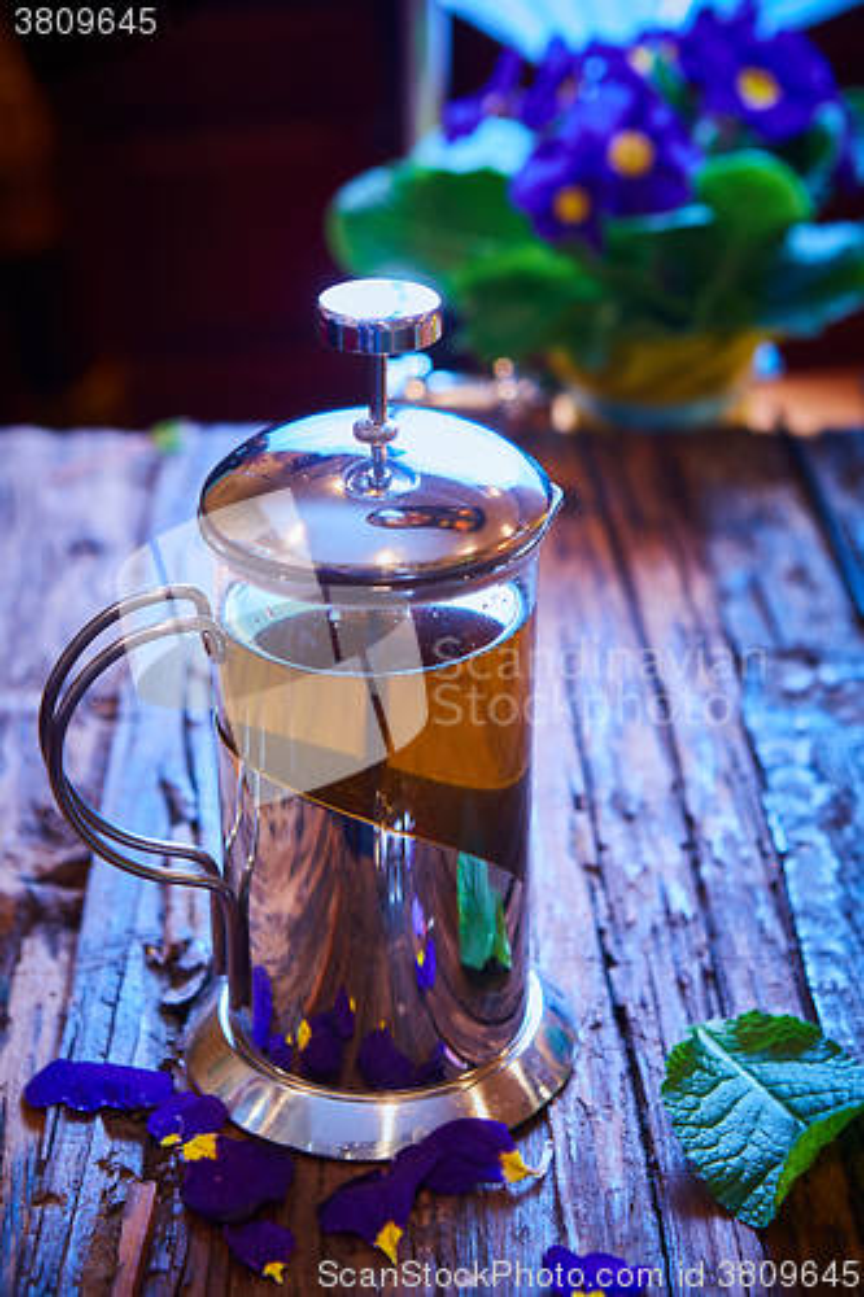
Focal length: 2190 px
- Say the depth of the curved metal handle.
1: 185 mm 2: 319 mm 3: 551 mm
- 3
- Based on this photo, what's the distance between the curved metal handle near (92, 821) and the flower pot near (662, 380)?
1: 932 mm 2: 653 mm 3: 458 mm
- 3
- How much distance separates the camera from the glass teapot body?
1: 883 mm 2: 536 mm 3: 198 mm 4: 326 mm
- 2
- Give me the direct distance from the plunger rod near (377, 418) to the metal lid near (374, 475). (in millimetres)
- 18 mm.
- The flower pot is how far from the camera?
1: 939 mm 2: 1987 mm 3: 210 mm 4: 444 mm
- 1
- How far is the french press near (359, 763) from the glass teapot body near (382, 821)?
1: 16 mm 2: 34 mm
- 1
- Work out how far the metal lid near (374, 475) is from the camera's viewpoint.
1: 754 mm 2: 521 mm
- 2
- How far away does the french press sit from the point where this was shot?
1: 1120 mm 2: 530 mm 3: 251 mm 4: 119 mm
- 2
